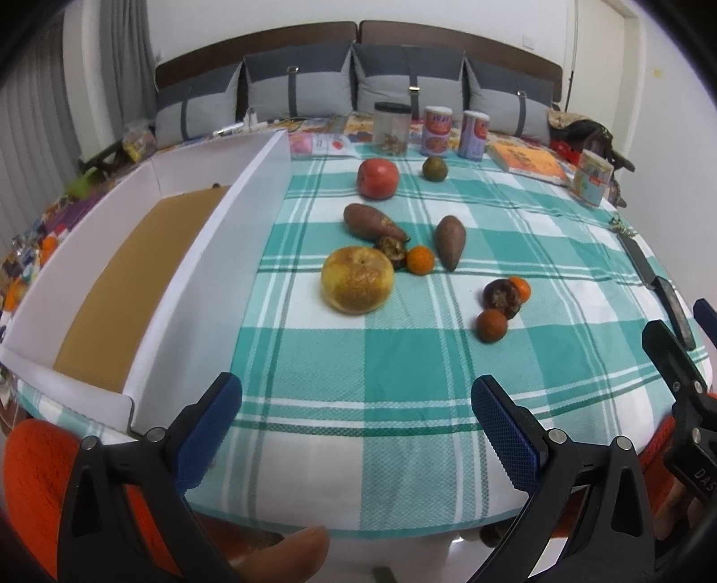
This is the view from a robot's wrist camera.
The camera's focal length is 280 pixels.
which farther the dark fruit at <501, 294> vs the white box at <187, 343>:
dark fruit
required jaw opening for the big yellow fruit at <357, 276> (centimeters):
6.5
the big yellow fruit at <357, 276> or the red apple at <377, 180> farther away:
red apple
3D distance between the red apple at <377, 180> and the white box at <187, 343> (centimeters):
33.3
